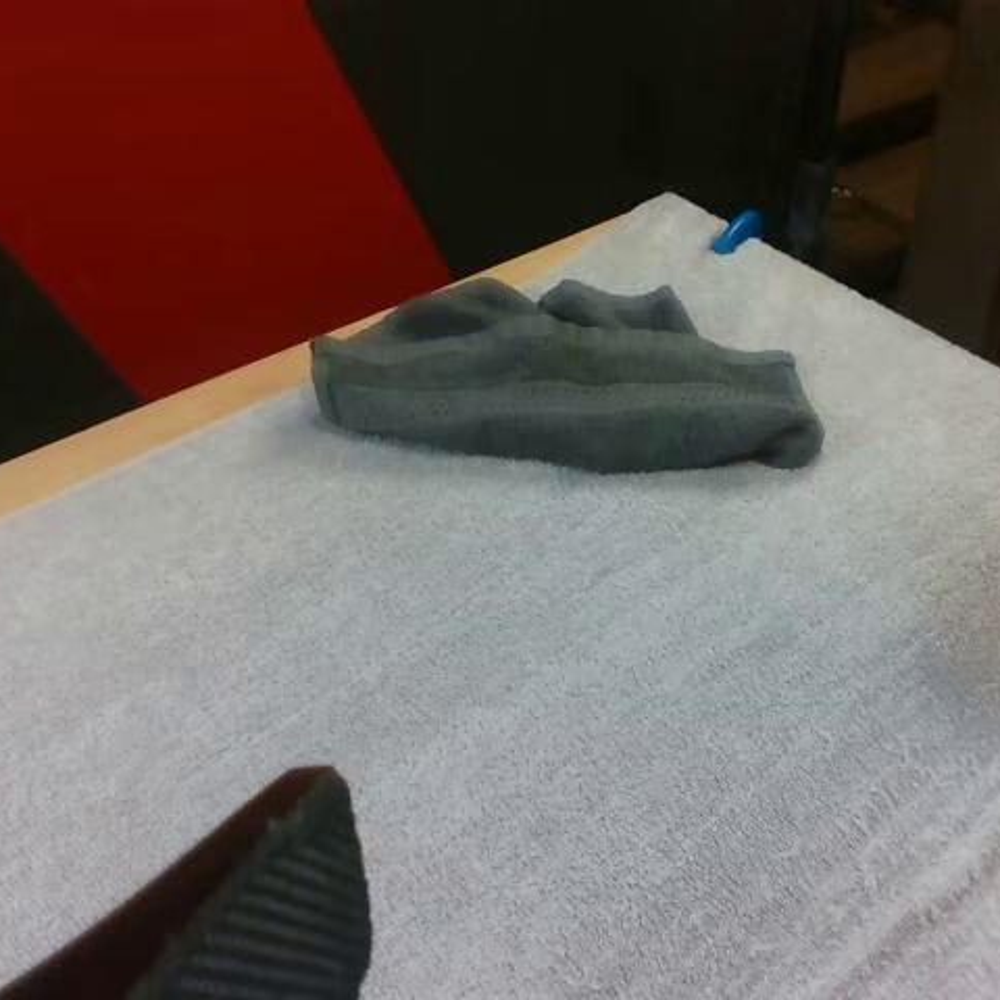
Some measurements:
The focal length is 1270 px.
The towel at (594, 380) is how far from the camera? 68.7 centimeters, roughly.
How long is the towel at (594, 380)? around 26.8 centimeters
